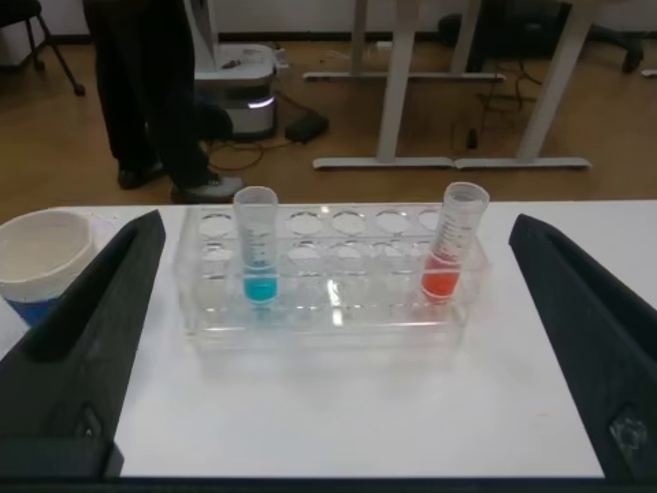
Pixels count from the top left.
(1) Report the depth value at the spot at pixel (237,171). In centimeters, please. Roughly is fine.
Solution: Close to 181 centimeters.
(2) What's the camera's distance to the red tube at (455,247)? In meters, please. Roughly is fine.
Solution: Roughly 0.33 meters.
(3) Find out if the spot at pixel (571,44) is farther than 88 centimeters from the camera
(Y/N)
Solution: Y
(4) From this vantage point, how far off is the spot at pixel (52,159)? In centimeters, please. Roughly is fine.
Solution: Somewhere near 182 centimeters.
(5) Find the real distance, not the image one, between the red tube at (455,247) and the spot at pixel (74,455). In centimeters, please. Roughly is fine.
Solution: Just about 30 centimeters.
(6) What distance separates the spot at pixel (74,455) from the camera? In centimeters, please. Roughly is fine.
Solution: About 7 centimeters.
